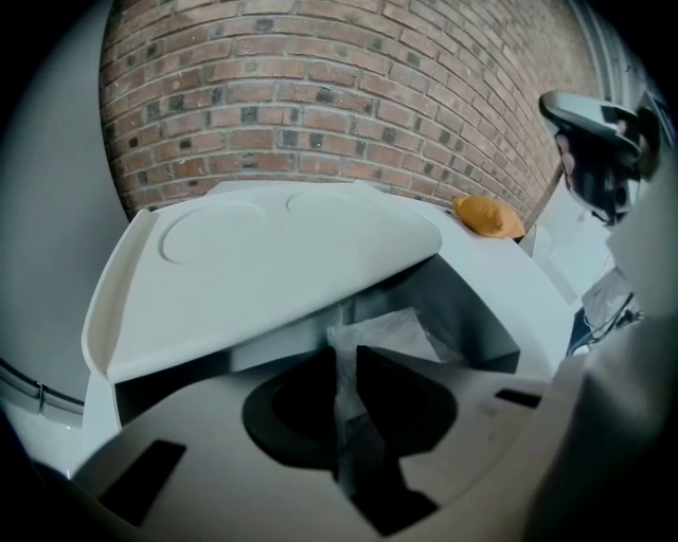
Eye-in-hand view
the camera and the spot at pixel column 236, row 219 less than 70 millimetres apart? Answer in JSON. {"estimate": false}
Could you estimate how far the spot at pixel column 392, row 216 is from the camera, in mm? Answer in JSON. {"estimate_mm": 146}
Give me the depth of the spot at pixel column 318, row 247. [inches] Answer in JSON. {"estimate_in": 4.3}
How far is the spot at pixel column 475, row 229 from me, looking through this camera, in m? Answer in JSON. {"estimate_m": 0.417}
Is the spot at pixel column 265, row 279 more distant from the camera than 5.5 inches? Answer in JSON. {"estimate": false}
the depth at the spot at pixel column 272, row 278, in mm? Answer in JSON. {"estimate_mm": 80}
